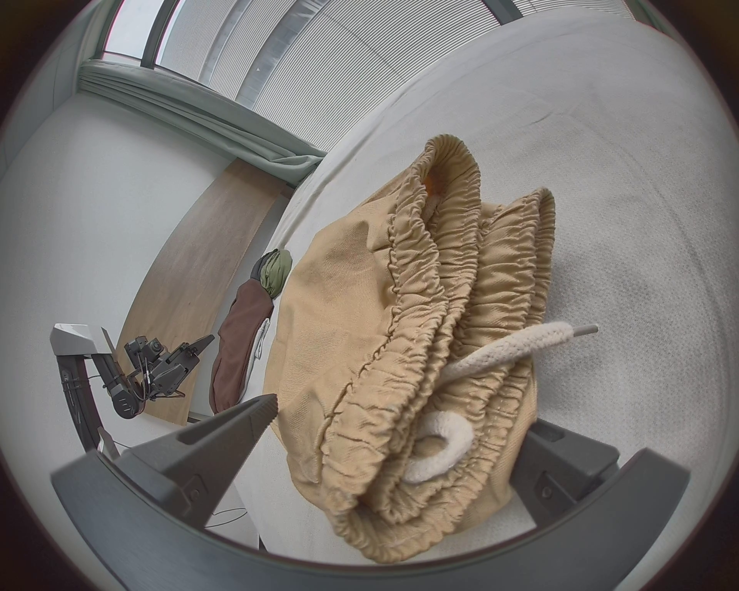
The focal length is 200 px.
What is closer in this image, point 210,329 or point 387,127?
point 387,127

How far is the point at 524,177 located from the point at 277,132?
1321 mm

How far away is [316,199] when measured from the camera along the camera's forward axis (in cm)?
53.2

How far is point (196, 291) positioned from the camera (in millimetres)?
731

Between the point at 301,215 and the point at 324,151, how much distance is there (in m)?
0.824

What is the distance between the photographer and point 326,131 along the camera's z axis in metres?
0.942

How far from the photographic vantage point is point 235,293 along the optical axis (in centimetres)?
85.9

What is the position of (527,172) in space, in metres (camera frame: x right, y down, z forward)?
(0.103, -0.080, 0.094)

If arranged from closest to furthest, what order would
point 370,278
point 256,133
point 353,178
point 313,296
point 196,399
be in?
point 370,278
point 313,296
point 353,178
point 196,399
point 256,133

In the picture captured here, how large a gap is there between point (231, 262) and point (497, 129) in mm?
1096

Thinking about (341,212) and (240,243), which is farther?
(240,243)

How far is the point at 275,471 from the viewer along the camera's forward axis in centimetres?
17.1

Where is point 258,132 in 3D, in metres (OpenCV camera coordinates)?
(-0.632, -0.943, 0.856)

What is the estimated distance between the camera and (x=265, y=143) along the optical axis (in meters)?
0.913

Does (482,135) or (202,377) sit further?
(202,377)

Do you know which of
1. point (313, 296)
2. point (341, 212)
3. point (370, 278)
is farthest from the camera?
point (341, 212)

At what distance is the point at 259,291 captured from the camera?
46.7 centimetres

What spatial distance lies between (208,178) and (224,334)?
1.074 meters

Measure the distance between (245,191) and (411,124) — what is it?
113.5cm

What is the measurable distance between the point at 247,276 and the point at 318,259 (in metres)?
0.947

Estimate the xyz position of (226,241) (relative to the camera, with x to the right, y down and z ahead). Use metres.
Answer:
(-0.733, -0.282, 0.875)

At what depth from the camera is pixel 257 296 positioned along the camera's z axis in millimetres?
465

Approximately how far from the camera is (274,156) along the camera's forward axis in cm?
97.1
